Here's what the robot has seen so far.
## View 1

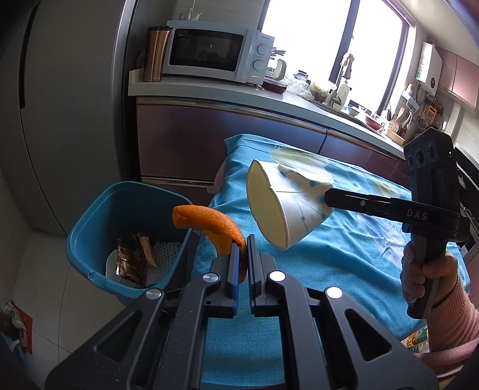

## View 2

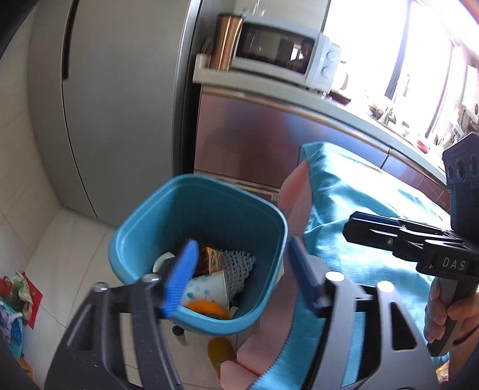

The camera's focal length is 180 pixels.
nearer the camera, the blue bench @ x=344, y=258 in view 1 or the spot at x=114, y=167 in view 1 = the blue bench @ x=344, y=258 in view 1
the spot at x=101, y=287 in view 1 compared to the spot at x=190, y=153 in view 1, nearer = the spot at x=101, y=287 in view 1
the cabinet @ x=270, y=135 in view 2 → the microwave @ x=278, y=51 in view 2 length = 35.0 centimeters
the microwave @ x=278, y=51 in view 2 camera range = 52.8 centimeters
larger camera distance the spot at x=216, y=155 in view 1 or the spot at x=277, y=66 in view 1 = the spot at x=277, y=66 in view 1
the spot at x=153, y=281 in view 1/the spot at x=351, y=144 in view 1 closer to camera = the spot at x=153, y=281 in view 1
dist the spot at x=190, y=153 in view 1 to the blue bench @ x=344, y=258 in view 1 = 58.8 centimeters
